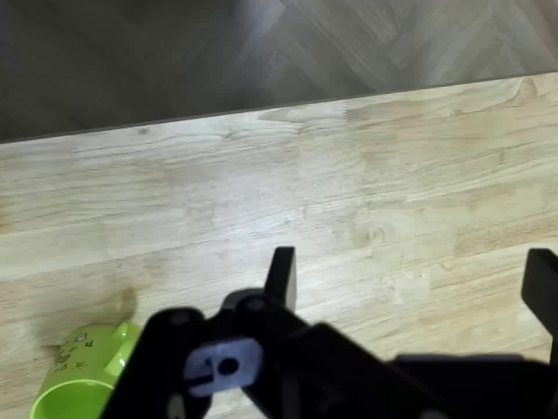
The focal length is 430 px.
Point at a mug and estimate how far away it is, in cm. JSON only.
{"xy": [96, 350], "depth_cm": 44.8}
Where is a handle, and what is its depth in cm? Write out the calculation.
Position in the image: (127, 332)
Edges: (108, 374), (132, 322)
Size in the image = sqrt((132 - 108)^2 + (374 - 322)^2) = 57 px
Actual size: about 6.2 cm
Depth = focal length * actual size / size in the image = 430 * 6.2 / 57 = 46.8 cm
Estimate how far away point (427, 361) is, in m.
0.10
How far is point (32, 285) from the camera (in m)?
0.46
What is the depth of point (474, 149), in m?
0.56
